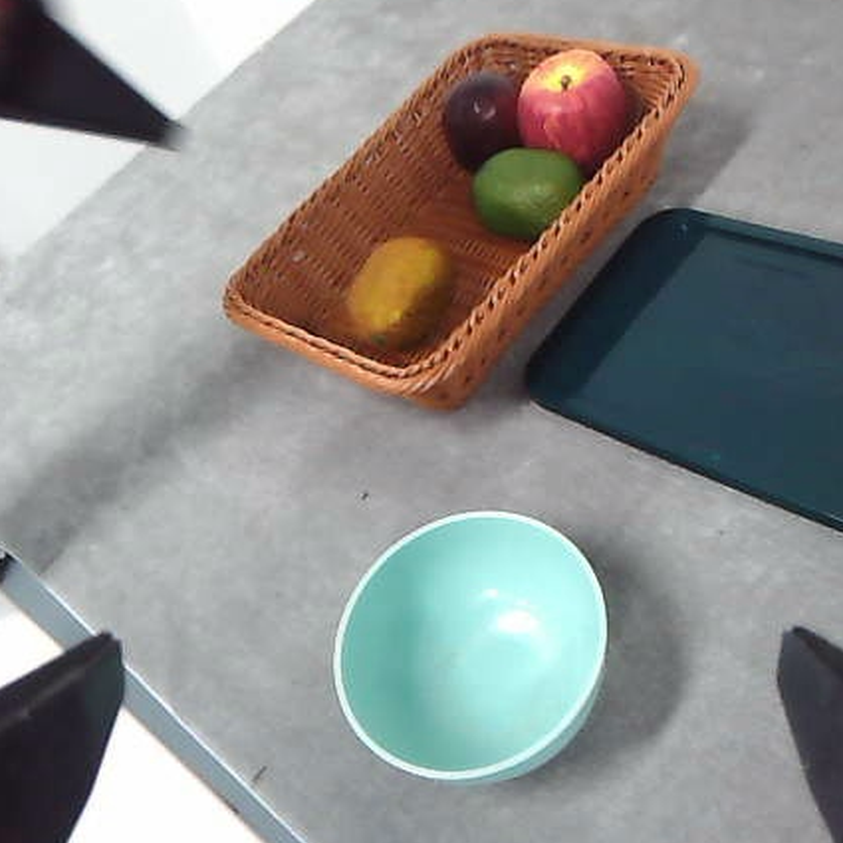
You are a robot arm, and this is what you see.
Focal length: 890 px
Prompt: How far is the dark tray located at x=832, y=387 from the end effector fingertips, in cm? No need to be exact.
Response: 38 cm

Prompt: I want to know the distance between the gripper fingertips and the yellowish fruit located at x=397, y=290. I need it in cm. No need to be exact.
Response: 42 cm

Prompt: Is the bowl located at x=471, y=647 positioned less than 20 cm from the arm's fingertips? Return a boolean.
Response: false

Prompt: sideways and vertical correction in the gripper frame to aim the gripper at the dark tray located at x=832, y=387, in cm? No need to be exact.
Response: right by 19 cm, down by 6 cm

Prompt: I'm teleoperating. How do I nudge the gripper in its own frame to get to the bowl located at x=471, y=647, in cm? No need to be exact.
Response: right by 1 cm, down by 17 cm, forward by 26 cm

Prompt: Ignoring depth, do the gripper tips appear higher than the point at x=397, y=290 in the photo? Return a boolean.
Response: false

